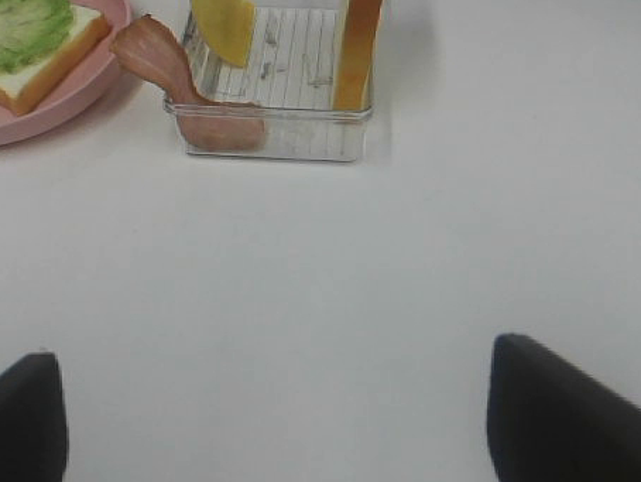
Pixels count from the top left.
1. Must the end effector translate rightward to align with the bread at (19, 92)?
nope
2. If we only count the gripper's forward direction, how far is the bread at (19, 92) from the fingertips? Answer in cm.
39.1
